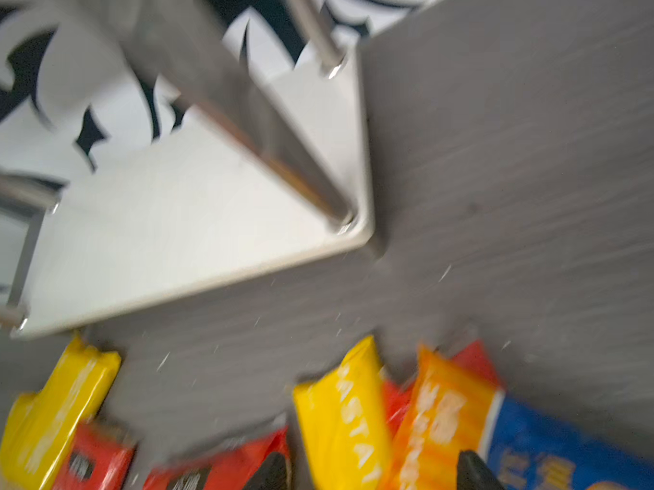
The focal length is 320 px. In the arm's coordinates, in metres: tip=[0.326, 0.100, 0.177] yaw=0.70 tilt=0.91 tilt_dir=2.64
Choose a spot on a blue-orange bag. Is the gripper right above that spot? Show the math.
Blue-orange bag: at (430, 464)
Where the gripper would land: (472, 435)
Gap right in the image ≈ -0.014 m
Gap up in the image ≈ -0.012 m
Image right, in the arm's axes = (cos(yaw), sin(yaw)) = (cos(0.70), sin(0.70)) = (0.765, 0.644)
Image up, in the arm's axes = (-sin(yaw), cos(yaw)) = (-0.644, 0.765)
Move = gap right × image right + gap up × image up = -0.014 × (0.765, 0.644) + (-0.012) × (-0.644, 0.765) = (-0.003, -0.018) m
Goal = tip + move = (0.326, 0.100) + (-0.003, -0.018) = (0.323, 0.082) m
Length of the move = √((-0.003)² + (-0.018)²) = 0.018 m
Lined up (within 0.02 m)? 0.018 < 0.02, so yes
